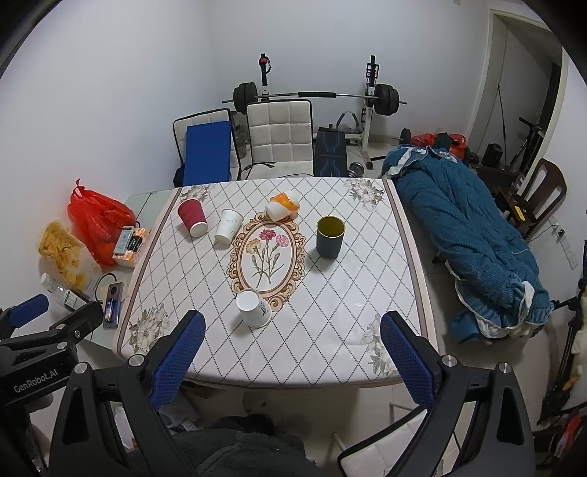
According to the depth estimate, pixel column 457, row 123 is 1.92 metres from the camera.
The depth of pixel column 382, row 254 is 0.62 metres.
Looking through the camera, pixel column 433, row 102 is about 1.80 metres away.
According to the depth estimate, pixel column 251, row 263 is 0.63 metres from the camera.
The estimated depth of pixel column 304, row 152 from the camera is 1.37 metres.
